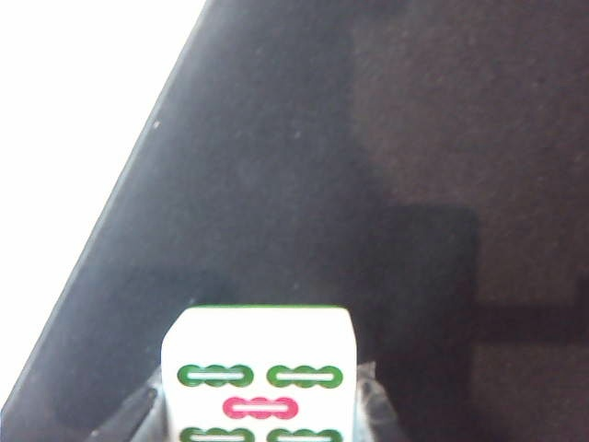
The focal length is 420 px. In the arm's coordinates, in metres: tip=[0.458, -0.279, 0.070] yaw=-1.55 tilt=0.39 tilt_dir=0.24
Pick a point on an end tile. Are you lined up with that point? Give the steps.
End tile: at (259, 386)
Where the gripper would land: (261, 389)
Error right in the picture ≈ 0.000 m
Error up in the picture ≈ 0.003 m
Picture right, in the arm's axes = (cos(yaw), sin(yaw)) = (cos(-1.55), sin(-1.55)) = (0.021, -1.000)
Picture up, in the arm's axes = (-sin(yaw), cos(yaw)) = (1.000, 0.021)
Move = error right · picture right + error up · picture up = 0.000 · (0.021, -1.000) + 0.003 · (1.000, 0.021) = (0.003, 0.000) m
Goal = tip + move = (0.458, -0.279) + (0.003, 0.000) = (0.461, -0.279) m
Length of the move = √(0.003² + 0.000²) = 0.003 m
Lined up (within 0.02 m)? 0.003 < 0.02, so yes
